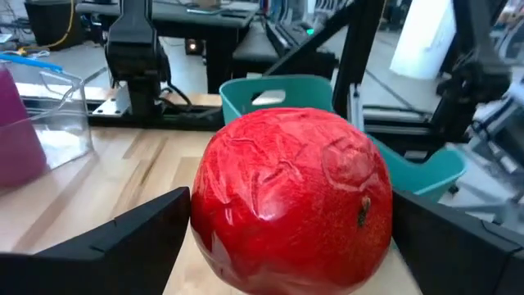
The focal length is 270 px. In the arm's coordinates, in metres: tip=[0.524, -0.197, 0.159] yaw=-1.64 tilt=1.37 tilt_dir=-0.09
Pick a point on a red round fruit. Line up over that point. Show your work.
Red round fruit: at (295, 197)
Where the gripper would land: (288, 196)
Gap right in the image ≈ -0.003 m
Gap up in the image ≈ -0.025 m
Image right, in the arm's axes = (cos(yaw), sin(yaw)) = (cos(-1.64), sin(-1.64)) = (-0.069, -0.998)
Image up, in the arm's axes = (-sin(yaw), cos(yaw)) = (0.998, -0.069)
Move = gap right × image right + gap up × image up = -0.003 × (-0.069, -0.998) + (-0.025) × (0.998, -0.069) = (-0.025, 0.005) m
New position = tip + move = (0.524, -0.197) + (-0.025, 0.005) = (0.499, -0.192) m
Distance to move = √((-0.025)² + 0.005²) = 0.025 m
Already lined up (within 0.02 m)? 0.025 ≥ 0.02, so no
